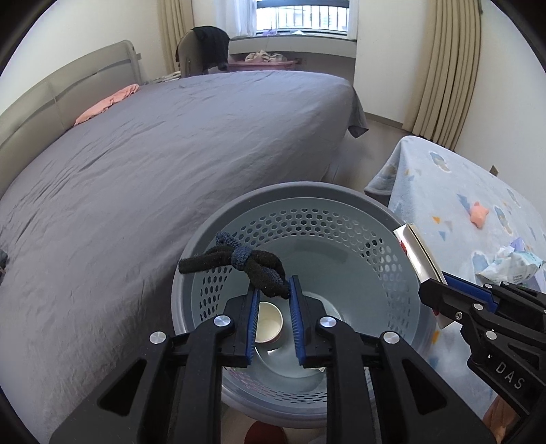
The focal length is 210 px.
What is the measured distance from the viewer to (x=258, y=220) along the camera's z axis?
0.279 metres

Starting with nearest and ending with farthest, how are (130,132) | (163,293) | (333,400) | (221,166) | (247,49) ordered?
(333,400) → (163,293) → (221,166) → (130,132) → (247,49)

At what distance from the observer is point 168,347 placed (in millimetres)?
62

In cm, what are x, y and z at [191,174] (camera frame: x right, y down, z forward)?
(-11.8, -7.8, 27.7)

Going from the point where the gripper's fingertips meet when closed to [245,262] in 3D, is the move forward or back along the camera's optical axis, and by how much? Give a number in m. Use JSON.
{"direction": "back", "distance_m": 0.023}

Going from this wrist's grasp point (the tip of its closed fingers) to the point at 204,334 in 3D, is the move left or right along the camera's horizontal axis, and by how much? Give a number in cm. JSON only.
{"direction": "left", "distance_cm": 2.6}

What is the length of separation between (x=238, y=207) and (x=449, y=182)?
16.06 inches

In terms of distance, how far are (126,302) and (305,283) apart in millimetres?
314

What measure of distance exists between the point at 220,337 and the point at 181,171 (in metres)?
0.271

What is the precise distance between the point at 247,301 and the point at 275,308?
26.6 cm

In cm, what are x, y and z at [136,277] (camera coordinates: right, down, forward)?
(-14.7, 5.2, 18.6)

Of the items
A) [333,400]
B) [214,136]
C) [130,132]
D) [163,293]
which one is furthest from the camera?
[130,132]

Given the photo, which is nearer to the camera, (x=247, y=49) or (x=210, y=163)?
(x=210, y=163)

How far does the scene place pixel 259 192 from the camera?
0.254 meters

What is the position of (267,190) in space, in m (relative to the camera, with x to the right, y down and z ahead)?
(-0.008, -0.047, 0.257)

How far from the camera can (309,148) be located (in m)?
0.479

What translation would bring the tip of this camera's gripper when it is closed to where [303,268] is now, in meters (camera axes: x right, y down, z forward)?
(0.054, 0.036, 0.239)

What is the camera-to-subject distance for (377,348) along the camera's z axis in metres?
0.065

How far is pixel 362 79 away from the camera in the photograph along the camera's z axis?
4.531 ft

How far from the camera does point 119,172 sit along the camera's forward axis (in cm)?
29.3

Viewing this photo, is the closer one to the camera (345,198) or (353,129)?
(345,198)

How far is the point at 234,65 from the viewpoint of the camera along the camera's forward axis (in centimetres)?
168.2

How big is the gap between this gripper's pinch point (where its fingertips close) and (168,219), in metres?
0.168

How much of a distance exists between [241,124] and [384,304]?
0.407 m

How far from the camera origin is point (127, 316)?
166 millimetres

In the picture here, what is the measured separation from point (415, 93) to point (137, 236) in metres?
1.973

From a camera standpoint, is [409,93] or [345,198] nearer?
[345,198]
